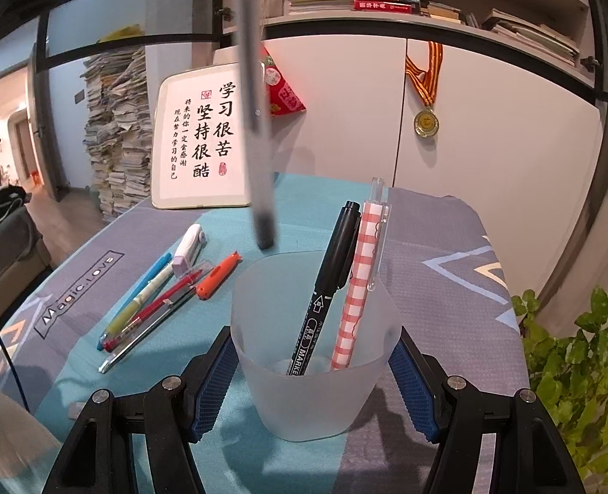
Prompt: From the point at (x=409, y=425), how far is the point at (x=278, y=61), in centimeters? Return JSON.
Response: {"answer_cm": 71.2}

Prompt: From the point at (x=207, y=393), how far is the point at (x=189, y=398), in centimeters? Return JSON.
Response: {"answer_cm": 0.7}

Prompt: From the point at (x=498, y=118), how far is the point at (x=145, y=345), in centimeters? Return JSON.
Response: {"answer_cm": 70.6}

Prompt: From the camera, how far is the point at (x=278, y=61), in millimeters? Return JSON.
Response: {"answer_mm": 536}

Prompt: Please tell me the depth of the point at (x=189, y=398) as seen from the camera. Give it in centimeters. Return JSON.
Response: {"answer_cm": 6.6}

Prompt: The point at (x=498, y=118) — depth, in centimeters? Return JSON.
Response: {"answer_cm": 41.2}

